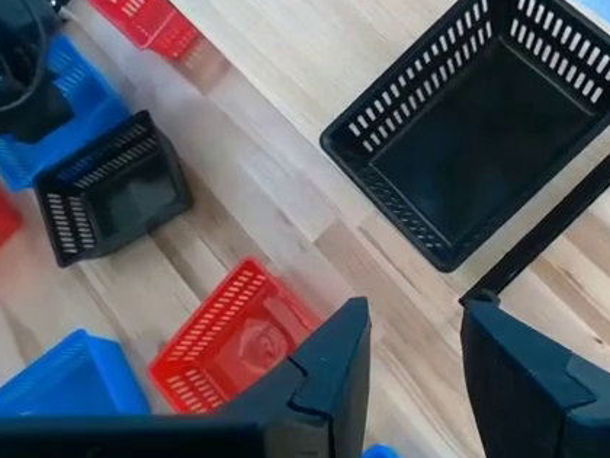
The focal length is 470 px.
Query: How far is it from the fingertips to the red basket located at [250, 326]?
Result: 0.408 meters.
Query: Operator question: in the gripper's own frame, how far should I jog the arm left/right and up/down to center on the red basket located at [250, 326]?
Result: 0.137 meters left, 0.203 meters down.
